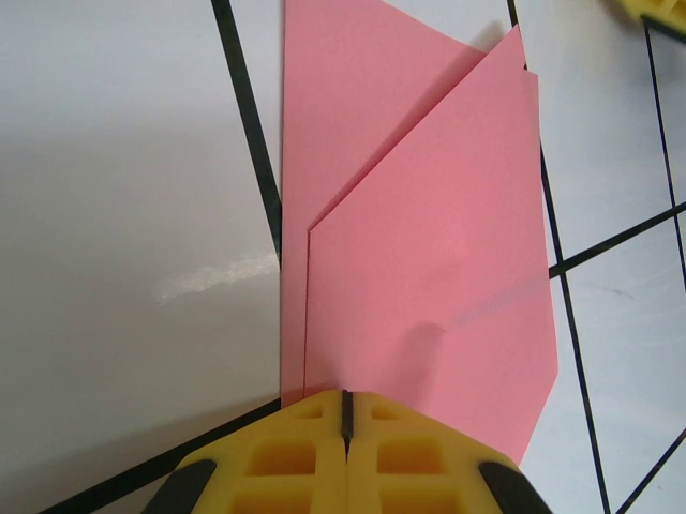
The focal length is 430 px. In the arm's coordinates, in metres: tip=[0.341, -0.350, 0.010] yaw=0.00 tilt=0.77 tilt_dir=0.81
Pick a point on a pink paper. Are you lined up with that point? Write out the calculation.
Pink paper: pixel (430, 313)
Spot straight below the gripper: (336, 408)
Error right in the image ≈ 0.029 m
Error up in the image ≈ 0.021 m
Image right, in the arm's axes = (cos(yaw), sin(yaw)) = (cos(0.00), sin(0.00)) = (1.000, 0.000)
Image up, in the arm's axes = (-sin(yaw), cos(yaw)) = (0.000, 1.000)
Move = error right · image right + error up · image up = 0.029 · (1.000, 0.000) + 0.021 · (0.000, 1.000) = (0.029, 0.021) m
New position = tip + move = (0.341, -0.350) + (0.029, 0.021) = (0.370, -0.329) m
Distance to move = √(0.029² + 0.021²) = 0.036 m
Lined up (within 0.02 m)? 0.036 ≥ 0.02, so no
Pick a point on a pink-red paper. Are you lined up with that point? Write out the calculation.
Pink-red paper: pixel (415, 293)
Spot straight below the gripper: (336, 408)
Error right in the image ≈ 0.024 m
Error up in the image ≈ 0.026 m
Image right, in the arm's axes = (cos(yaw), sin(yaw)) = (cos(0.00), sin(0.00)) = (1.000, 0.000)
Image up, in the arm's axes = (-sin(yaw), cos(yaw)) = (0.000, 1.000)
Move = error right · image right + error up · image up = 0.024 · (1.000, 0.000) + 0.026 · (0.000, 1.000) = (0.024, 0.026) m
New position = tip + move = (0.341, -0.350) + (0.024, 0.026) = (0.365, -0.324) m
Distance to move = √(0.024² + 0.026²) = 0.035 m
Lined up (within 0.02 m)? 0.035 ≥ 0.02, so no
